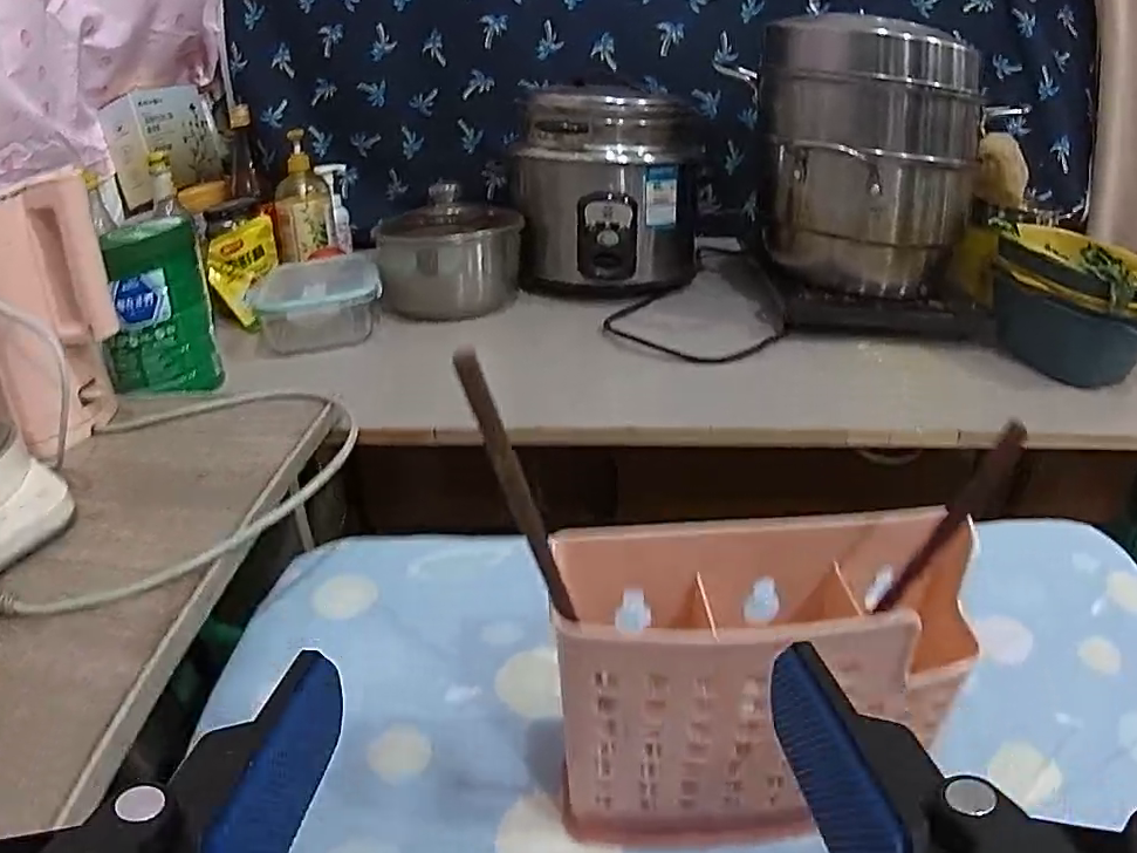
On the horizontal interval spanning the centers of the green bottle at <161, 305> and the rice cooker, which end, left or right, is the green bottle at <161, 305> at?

Left

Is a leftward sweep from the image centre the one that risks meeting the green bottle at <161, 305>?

Yes

